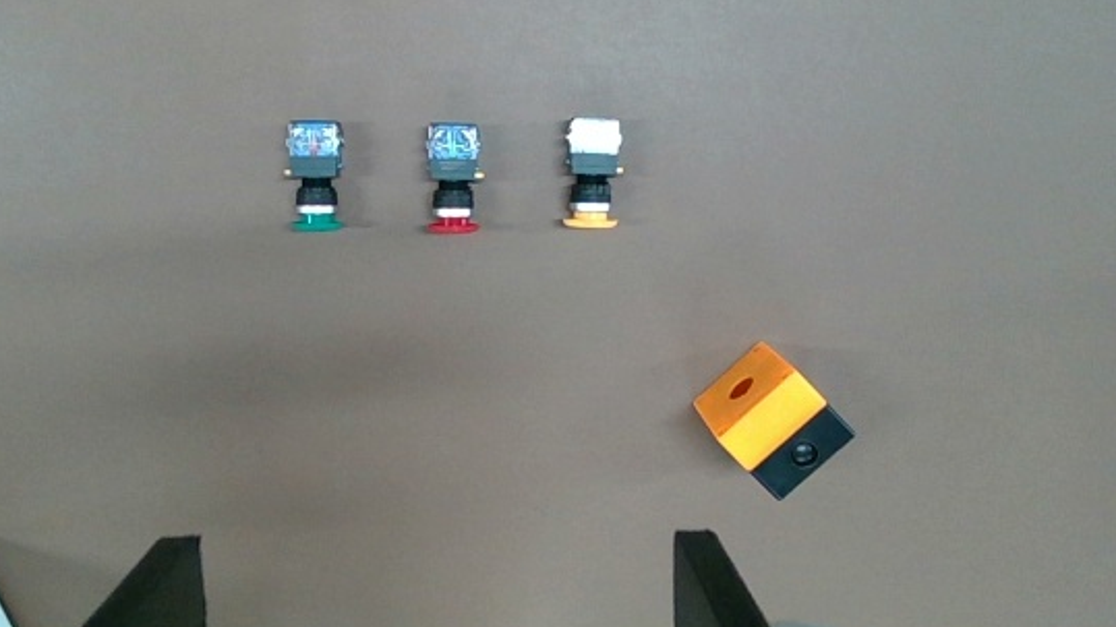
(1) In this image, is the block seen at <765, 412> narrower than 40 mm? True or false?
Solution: false
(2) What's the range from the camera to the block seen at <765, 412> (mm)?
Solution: Estimated at 543 mm.
